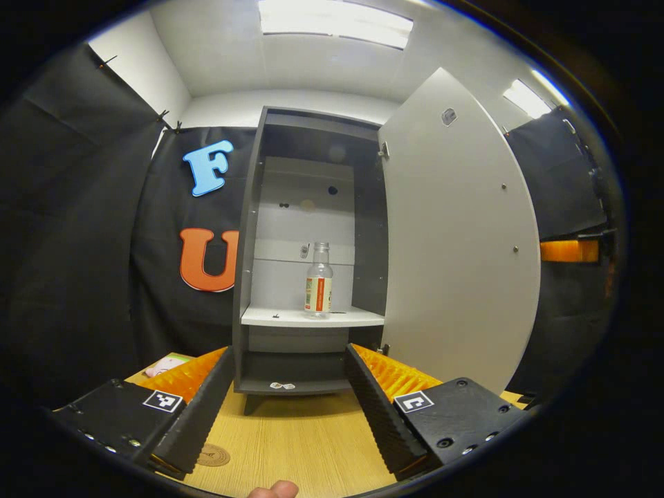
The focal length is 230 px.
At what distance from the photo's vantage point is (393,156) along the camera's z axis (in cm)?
51.6

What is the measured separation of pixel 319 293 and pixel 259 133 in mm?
471

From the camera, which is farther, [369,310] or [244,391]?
[369,310]

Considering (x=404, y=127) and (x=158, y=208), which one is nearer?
(x=404, y=127)

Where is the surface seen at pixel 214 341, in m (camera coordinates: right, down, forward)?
(-0.465, 0.434, 0.735)

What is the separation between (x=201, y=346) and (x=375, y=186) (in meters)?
0.951

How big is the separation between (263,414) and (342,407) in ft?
0.734

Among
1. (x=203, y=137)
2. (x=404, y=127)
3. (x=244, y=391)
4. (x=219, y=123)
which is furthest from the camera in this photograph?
(x=219, y=123)

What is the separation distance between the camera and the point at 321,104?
1.492 m

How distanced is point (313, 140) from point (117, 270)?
3.055ft

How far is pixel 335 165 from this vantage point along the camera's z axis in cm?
79.6

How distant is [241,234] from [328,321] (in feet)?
0.911

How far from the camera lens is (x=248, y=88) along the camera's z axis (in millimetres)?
1394

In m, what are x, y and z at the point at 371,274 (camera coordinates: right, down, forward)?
(0.115, 0.082, 0.632)

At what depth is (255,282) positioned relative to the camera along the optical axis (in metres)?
0.678

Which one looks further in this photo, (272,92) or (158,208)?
(272,92)

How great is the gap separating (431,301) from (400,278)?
114 mm

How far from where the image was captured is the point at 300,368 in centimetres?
53.4

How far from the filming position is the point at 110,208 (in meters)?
0.527

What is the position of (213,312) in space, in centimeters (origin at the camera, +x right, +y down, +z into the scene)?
(-46.5, 29.2, 75.7)

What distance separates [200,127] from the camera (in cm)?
88.7

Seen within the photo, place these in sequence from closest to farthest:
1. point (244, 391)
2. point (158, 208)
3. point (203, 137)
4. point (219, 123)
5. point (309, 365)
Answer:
point (244, 391) < point (309, 365) < point (158, 208) < point (203, 137) < point (219, 123)

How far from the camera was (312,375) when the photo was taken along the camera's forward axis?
48.9 cm
